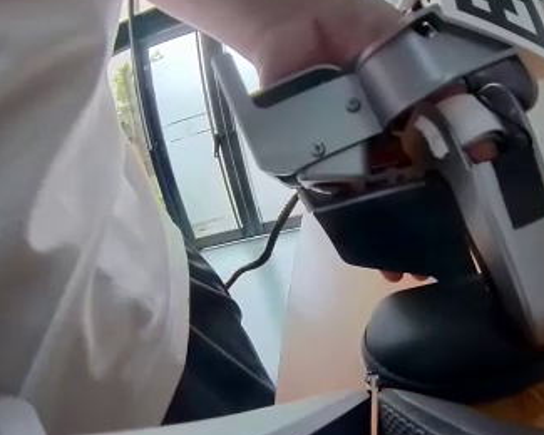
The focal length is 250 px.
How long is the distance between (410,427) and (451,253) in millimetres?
108

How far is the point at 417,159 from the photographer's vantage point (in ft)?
0.372

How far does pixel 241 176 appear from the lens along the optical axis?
105.86 inches

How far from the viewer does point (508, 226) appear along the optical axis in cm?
7.0

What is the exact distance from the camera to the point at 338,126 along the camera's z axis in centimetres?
11.1

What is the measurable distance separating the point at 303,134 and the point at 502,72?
97mm

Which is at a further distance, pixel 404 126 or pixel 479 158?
pixel 404 126

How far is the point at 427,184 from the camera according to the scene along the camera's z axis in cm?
11.9

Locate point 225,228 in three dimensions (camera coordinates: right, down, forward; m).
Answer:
(-0.503, 0.110, 2.884)

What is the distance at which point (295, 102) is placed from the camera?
4.63 inches

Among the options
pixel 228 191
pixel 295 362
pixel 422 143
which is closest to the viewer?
pixel 422 143

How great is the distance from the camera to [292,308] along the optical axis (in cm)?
21.7

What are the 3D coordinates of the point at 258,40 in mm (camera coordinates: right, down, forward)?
(-13, -96, 136)

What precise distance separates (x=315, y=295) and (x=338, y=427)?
0.175 m

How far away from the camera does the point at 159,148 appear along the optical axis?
272.1cm

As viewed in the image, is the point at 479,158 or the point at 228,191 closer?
the point at 479,158

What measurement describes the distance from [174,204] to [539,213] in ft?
9.903

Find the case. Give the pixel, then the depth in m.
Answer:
[464, 335], 0.084 m
